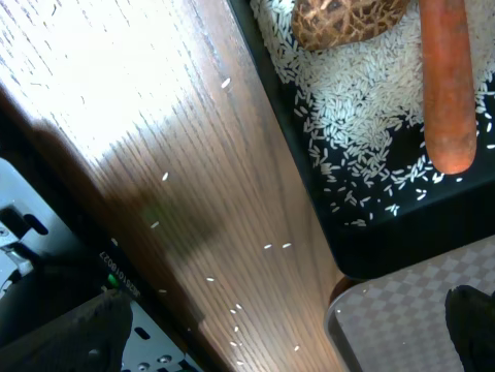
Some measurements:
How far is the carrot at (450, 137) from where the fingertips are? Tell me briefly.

149 mm.

